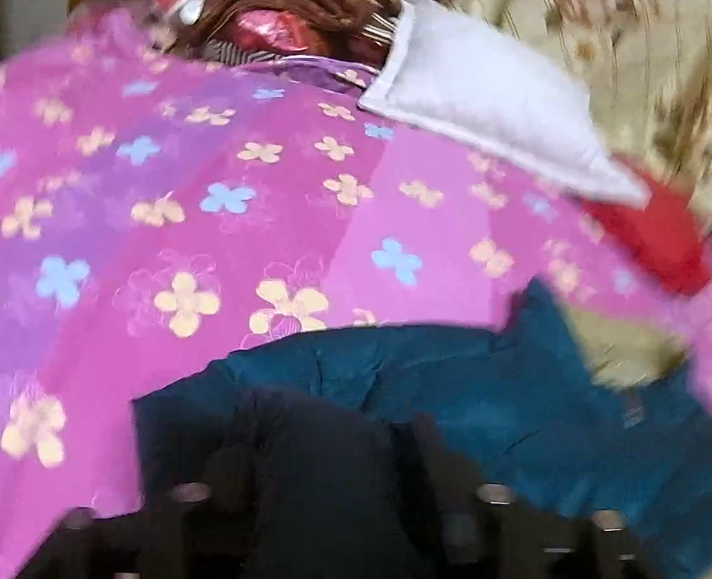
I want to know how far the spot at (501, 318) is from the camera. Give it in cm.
26.7
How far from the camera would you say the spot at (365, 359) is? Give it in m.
0.190
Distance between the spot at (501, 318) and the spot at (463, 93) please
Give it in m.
0.353
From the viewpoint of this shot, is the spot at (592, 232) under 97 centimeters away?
yes
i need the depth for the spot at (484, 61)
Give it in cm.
50.6
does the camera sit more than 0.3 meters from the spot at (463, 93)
yes
